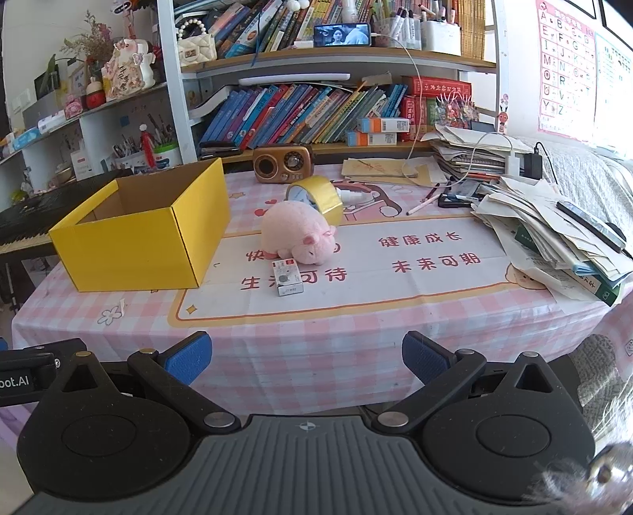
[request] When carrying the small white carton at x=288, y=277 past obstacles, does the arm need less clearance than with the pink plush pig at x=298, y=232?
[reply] Yes.
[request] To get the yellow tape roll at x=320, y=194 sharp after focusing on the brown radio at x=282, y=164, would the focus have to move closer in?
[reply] Yes.
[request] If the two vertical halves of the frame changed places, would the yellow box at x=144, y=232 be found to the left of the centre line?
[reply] No.
